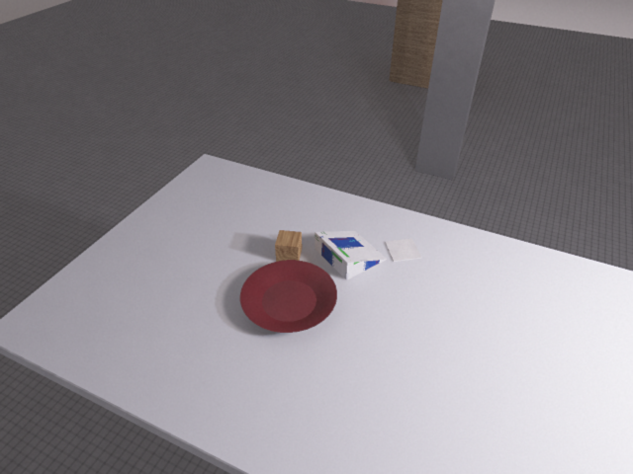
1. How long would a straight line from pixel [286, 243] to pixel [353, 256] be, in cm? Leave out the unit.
13.0
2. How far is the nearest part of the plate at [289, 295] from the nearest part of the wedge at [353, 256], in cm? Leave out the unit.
3.1
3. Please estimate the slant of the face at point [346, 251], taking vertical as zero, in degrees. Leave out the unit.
66
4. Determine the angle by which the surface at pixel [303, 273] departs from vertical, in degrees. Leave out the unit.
62
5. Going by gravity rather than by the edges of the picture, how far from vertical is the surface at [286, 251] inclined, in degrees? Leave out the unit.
1
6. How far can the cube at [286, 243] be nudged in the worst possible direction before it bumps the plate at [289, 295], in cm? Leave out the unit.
1.2
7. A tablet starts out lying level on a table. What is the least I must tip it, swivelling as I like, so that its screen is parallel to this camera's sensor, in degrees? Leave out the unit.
49
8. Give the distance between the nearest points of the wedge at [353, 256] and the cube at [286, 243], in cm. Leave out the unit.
2.7
